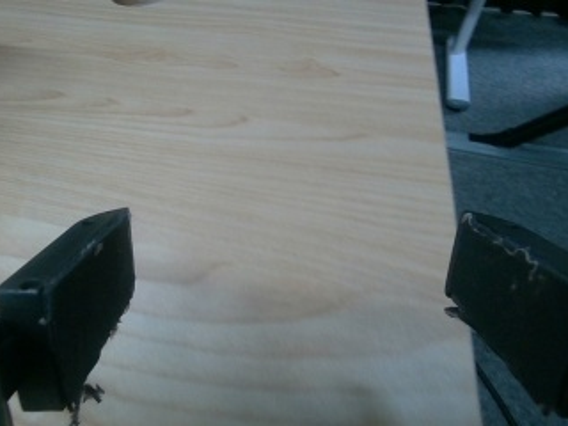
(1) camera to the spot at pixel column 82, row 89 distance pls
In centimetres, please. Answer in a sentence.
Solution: The distance from the camera to the spot at pixel column 82, row 89 is 23.2 centimeters.
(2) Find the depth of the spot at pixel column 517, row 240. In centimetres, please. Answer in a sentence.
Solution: Looking through the camera, the spot at pixel column 517, row 240 is about 8.0 centimeters away.
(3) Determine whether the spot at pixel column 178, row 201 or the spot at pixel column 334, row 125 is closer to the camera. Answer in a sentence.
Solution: When the spot at pixel column 178, row 201 and the spot at pixel column 334, row 125 are compared by distance to the camera, the closer is the spot at pixel column 178, row 201.
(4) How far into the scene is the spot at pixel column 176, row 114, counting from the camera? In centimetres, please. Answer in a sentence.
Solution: By my estimate, the spot at pixel column 176, row 114 is 21.8 centimeters from the camera.
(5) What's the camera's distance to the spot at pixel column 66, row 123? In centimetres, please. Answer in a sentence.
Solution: Measured from the camera, the spot at pixel column 66, row 123 is 20.8 centimeters away.
